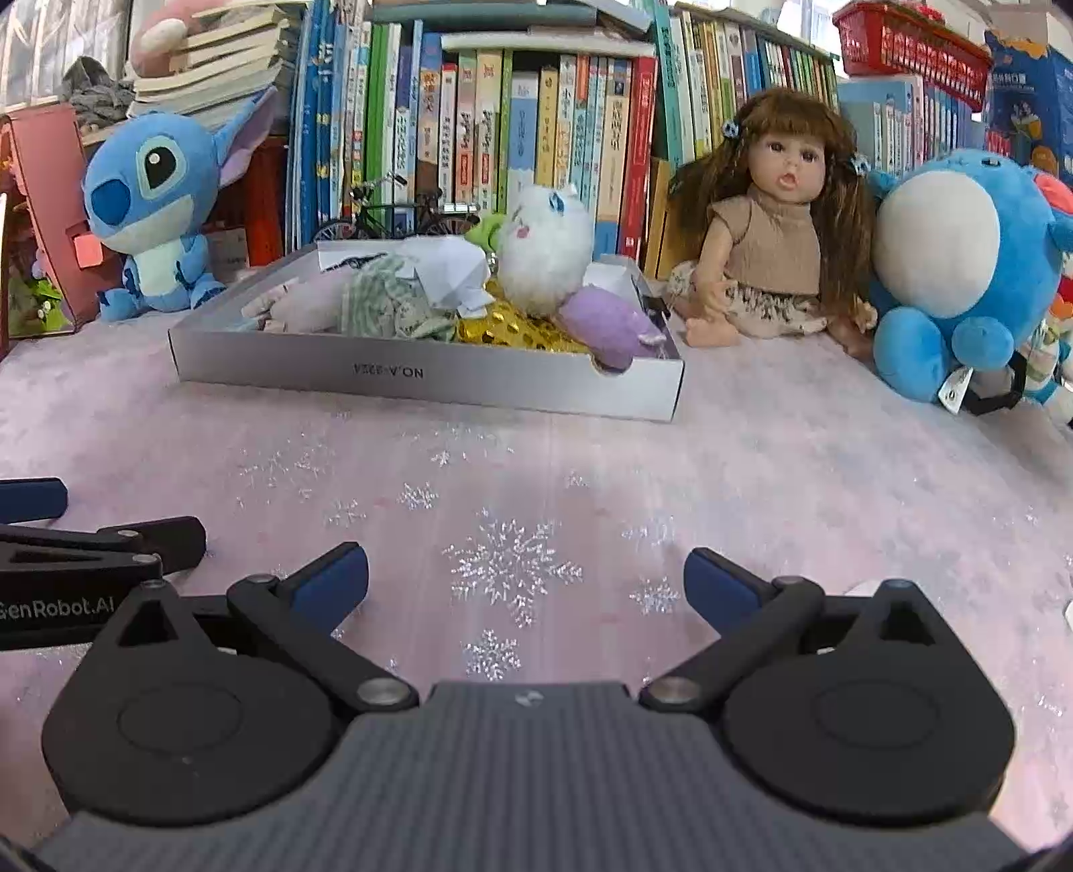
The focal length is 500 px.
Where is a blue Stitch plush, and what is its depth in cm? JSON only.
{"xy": [151, 186], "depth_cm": 27.1}
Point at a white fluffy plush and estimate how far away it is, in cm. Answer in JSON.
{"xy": [545, 243], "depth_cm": 24.0}
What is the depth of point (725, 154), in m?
0.351
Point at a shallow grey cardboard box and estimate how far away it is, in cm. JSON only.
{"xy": [214, 352], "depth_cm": 24.5}
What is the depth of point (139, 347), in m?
0.293
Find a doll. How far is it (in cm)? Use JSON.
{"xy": [780, 204], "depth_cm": 34.2}
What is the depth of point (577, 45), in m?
0.364
